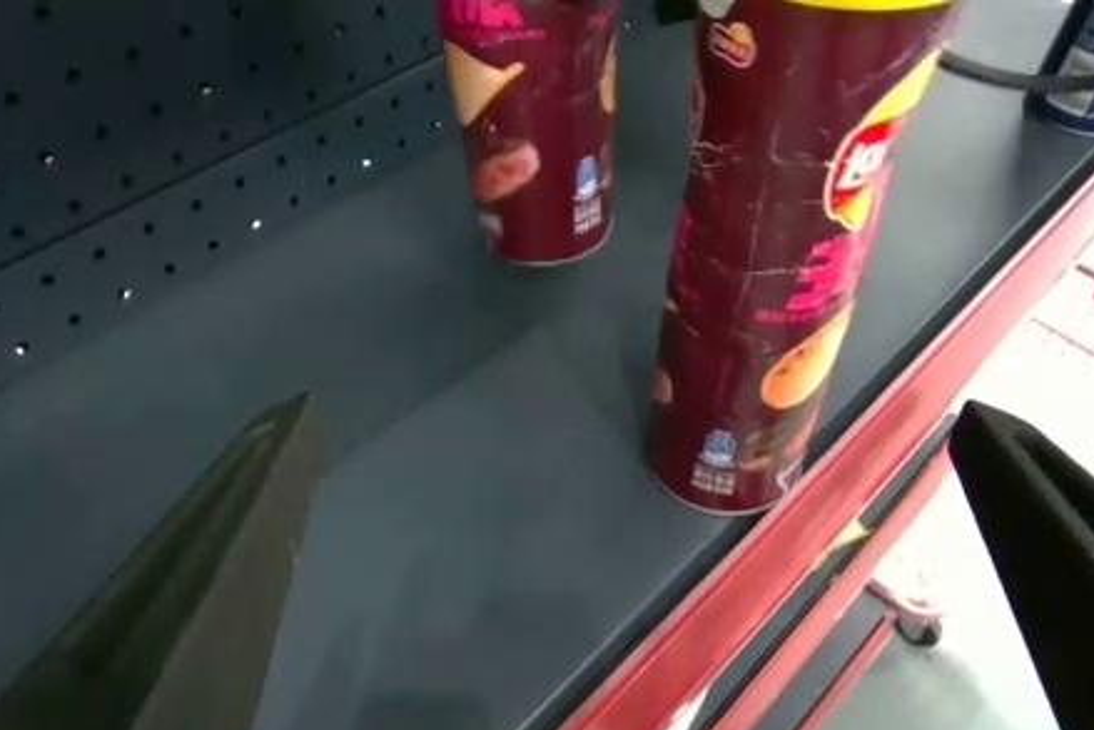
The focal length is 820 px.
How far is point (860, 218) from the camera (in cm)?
22.4
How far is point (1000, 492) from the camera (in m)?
0.112
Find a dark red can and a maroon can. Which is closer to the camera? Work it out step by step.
Dark red can: at (818, 66), depth ≈ 18.6 cm
Maroon can: at (529, 48), depth ≈ 30.4 cm
Depths: 18.6 < 30.4
Answer: dark red can
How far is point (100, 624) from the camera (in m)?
0.079
